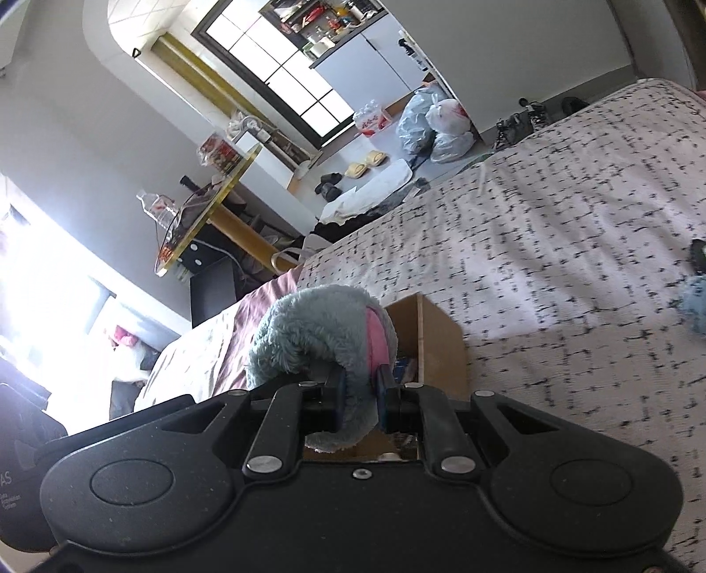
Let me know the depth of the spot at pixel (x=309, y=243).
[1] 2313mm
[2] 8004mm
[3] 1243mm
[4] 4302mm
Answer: 3
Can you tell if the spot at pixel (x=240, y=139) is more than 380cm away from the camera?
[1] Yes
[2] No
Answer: 2
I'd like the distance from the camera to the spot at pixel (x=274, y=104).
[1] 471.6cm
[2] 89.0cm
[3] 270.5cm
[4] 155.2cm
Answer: 3
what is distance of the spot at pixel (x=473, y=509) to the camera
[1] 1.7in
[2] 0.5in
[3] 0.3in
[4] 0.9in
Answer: 1
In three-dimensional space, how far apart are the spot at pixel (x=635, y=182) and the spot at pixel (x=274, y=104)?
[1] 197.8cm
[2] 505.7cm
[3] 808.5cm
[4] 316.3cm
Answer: 4
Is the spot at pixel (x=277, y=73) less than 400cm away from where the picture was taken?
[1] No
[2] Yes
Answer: 2
